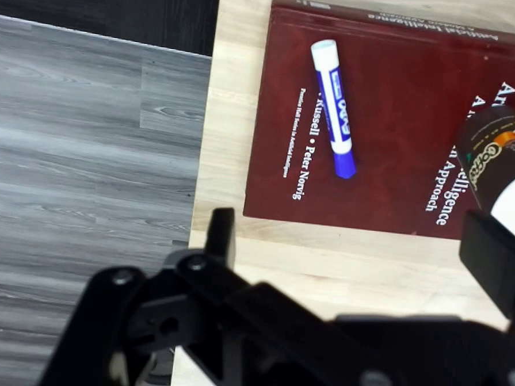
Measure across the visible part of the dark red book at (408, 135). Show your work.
True size ≈ 20.0 cm
Edges: (394, 231), (425, 20)
Apparent size = √((425 - 394)² + (231 - 20)²) = 213 px
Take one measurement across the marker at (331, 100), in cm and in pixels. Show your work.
True size ≈ 12.0 cm
Edges: (322, 40), (344, 177)
Apparent size = √((344 - 322)² + (177 - 40)²) = 139 px
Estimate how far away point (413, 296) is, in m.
0.529
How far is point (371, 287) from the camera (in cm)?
52.0
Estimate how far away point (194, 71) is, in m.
1.256
